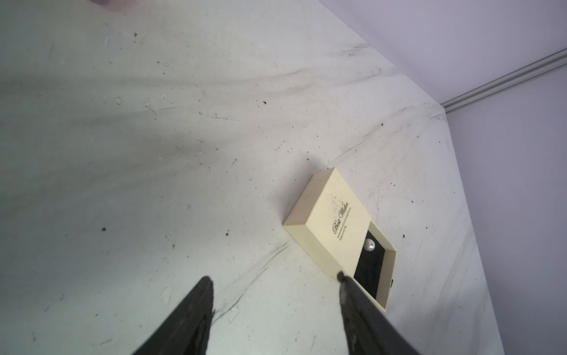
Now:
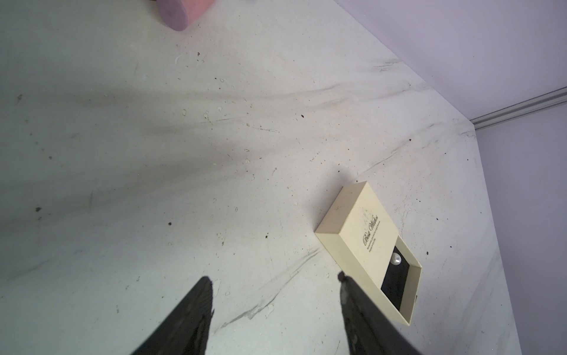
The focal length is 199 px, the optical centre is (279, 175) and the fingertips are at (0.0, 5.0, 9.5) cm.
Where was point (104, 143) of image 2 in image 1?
[9, 139]
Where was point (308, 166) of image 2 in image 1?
[273, 156]
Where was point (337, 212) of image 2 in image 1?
[305, 202]
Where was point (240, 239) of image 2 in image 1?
[195, 240]
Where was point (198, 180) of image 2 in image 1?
[140, 177]
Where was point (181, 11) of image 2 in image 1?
out of view
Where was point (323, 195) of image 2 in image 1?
[292, 185]
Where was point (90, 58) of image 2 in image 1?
out of view
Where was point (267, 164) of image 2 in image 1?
[225, 155]
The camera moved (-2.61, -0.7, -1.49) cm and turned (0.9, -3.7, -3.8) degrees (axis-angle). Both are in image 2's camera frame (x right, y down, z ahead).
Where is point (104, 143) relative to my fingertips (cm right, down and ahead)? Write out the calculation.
Match in image 1: (9, 139)
Lens distortion: small
Without the rotation = (9, 139) rotated by (-0.9, 3.7, 3.8) degrees = (46, 129)
Shift in x = 46 - 104 = -58 px
Pixels from centre = 46 - 279 = -233 px
Depth = (focal length × move right - pixels from centre × move ahead) / shift = (199 × (-2.61) - (-233) × (-1.49)) / (-58) = (-519.39 - 347.17) / (-58) = -866.56 / (-58) = 14.9 cm
Right of the camera ≈ -13.1 cm
Down from the camera ≈ -2.2 cm
From the fingertips = (right, down, depth) - fingertips = (-13.1, -2.2, 14.9) - (0.0, 5.0, 9.5) = (-13.1, -7.2, 5.4) cm
If I closed now, would that point be between the fingertips? no
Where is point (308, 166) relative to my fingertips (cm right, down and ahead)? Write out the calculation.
Match in image 1: (273, 156)
Lens distortion: small
Without the rotation = (273, 156) rotated by (-0.9, 3.7, 3.8) degrees = (287, 159)
Shift in x = 287 - 308 = -21 px
Pixels from centre = 287 - 279 = 8 px
Depth = (focal length × move right - pixels from centre × move ahead) / shift = (199 × (-2.61) - 8 × (-1.49)) / (-21) = (-519.39 - (-11.92)) / (-21) = -507.47 / (-21) = 24.2 cm
Right of the camera ≈ 3.6 cm
Down from the camera ≈ -0.9 cm
From the fingertips = (right, down, depth) - fingertips = (3.6, -0.9, 24.2) - (0.0, 5.0, 9.5) = (3.6, -5.9, 14.7) cm
If I closed now, would that point be between the fingertips? no
